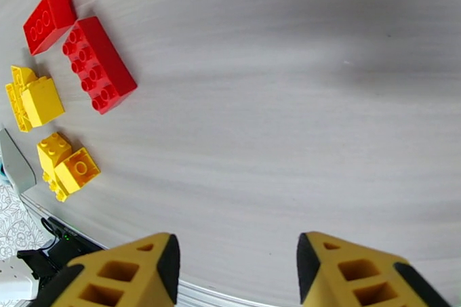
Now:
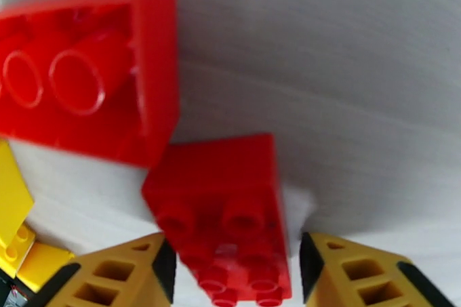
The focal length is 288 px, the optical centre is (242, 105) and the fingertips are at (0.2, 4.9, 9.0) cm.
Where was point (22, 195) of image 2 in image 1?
[57, 105]
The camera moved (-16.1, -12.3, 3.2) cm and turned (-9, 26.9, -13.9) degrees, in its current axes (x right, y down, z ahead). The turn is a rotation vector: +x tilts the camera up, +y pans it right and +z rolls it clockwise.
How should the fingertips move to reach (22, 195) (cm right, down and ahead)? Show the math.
Same point in image 1: (57, 105)
Lens distortion: too large to triangulate
Estimated depth ~ 9.3 cm
Right of the camera ~ -10.0 cm
Down from the camera ~ 4.1 cm
From the fingertips = (right, down, depth) - fingertips = (-10.0, 4.1, 9.3) - (0.2, 4.9, 9.0) = (-10.2, -0.8, 0.3) cm
Is that point where the fingertips would close? no
